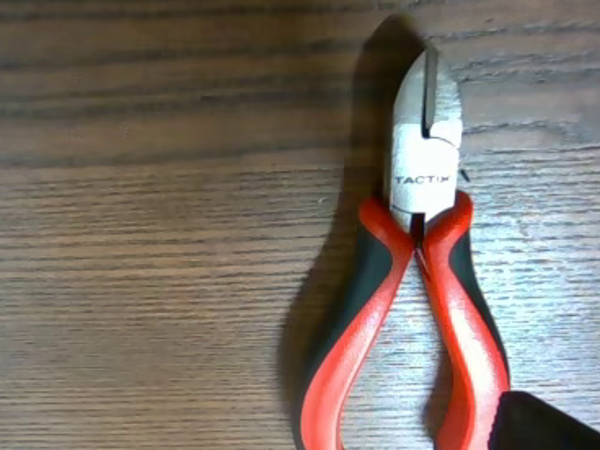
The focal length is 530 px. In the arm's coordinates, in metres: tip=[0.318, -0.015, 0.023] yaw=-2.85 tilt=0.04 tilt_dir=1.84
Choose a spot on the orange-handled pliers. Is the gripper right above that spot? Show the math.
Orange-handled pliers: pixel (419, 227)
Where the gripper would land: (235, 306)
Offset right in the picture ~ 0.036 m
Offset up in the picture ~ 0.026 m
Picture right, in the arm's axes = (cos(yaw), sin(yaw)) = (cos(-2.85), sin(-2.85)) = (-0.958, -0.287)
Picture up, in the arm's axes = (-sin(yaw), cos(yaw)) = (0.287, -0.958)
Move = offset right * picture right + offset up * picture up = 0.036 * (-0.958, -0.287) + 0.026 * (0.287, -0.958) = (-0.027, -0.035) m
Goal = tip + move = (0.318, -0.015) + (-0.027, -0.035) = (0.291, -0.050) m
Distance to move = sqrt((-0.027)**2 + (-0.035)**2) = 0.044 m
Lined up (within 0.02 m)? 0.044 >= 0.02, so no
